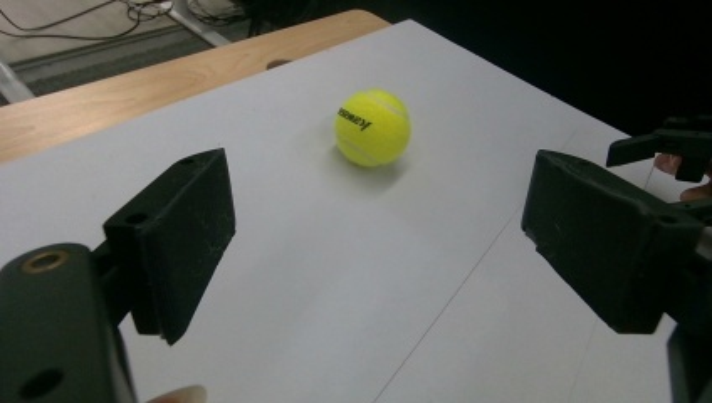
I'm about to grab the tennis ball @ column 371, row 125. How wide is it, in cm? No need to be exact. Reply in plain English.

The real-world width of the tennis ball @ column 371, row 125 is close to 6 cm.

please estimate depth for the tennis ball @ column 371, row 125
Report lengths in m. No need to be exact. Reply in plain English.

The tennis ball @ column 371, row 125 appears at a camera distance of 0.29 m.

